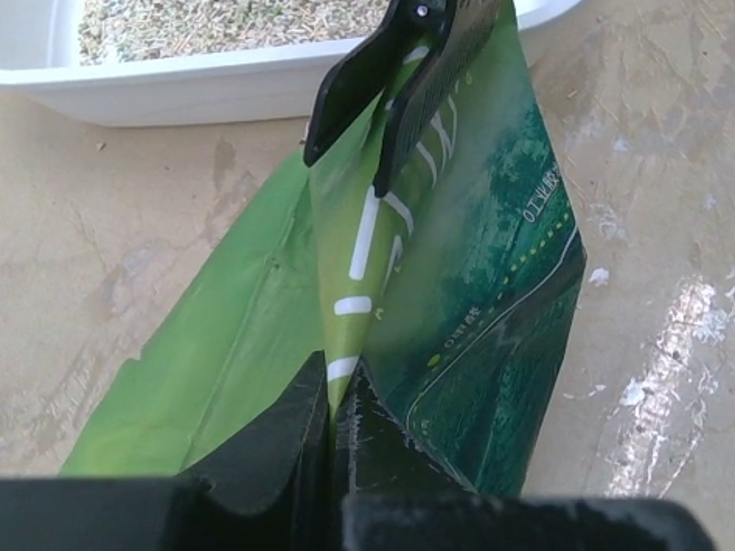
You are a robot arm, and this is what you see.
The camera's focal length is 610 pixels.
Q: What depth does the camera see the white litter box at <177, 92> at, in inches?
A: Roughly 12 inches
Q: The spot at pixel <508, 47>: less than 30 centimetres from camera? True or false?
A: True
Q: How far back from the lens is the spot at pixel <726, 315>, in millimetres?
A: Roughly 290 millimetres
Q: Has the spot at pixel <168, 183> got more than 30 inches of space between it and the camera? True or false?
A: False
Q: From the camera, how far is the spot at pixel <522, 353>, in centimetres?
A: Roughly 21 centimetres
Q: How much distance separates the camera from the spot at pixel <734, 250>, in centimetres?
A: Roughly 30 centimetres
